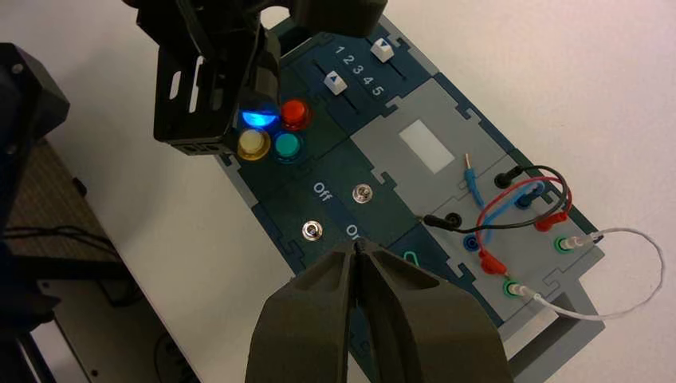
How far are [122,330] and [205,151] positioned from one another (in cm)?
47.7

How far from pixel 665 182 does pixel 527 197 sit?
21.6 centimetres

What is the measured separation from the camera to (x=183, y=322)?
0.354 m

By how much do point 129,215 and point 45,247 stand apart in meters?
1.094

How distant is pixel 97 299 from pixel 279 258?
388 millimetres

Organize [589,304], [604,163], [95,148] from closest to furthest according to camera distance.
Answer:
1. [589,304]
2. [604,163]
3. [95,148]

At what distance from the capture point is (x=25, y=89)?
0.391m

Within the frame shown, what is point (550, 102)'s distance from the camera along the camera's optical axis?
0.388m

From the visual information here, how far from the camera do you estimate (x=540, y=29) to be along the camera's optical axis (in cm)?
41.1

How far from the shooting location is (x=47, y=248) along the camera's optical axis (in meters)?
1.155

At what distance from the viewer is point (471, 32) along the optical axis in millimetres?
420

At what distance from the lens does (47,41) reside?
1.541 feet

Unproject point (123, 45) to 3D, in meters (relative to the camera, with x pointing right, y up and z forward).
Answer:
(-0.288, 0.200, 0.457)

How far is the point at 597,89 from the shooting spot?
0.386m

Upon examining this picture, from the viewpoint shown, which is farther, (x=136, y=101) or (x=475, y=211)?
(x=136, y=101)

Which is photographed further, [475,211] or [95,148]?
[95,148]

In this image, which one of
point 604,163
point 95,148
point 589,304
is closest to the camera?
point 589,304

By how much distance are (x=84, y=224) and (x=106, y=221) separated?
1.038 meters

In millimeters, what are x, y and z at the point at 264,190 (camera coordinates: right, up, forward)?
(-63, 2, 298)

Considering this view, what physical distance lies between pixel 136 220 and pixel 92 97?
18.7 cm

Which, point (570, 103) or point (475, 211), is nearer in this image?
point (475, 211)

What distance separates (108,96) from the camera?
1.435 feet

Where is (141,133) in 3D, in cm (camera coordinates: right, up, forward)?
(-24.1, 7.3, 41.8)
